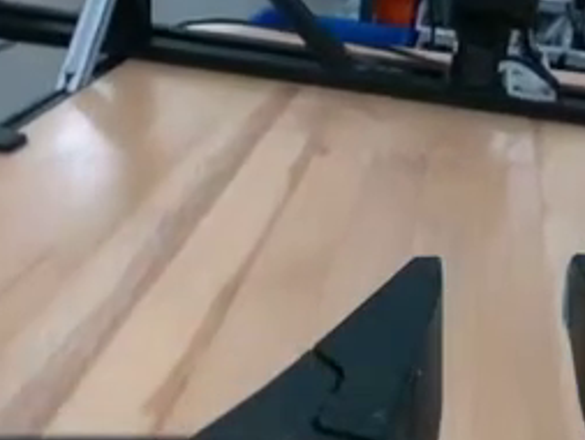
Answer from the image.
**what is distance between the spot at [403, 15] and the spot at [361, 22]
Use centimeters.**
~16.7 cm

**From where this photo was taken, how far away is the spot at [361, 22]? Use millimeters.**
~2736 mm

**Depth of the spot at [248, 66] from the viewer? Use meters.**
~0.786 m

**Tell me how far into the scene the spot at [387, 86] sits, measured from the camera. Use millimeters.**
~755 mm

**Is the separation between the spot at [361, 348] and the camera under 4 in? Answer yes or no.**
Yes

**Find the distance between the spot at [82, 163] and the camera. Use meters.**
~0.590 m

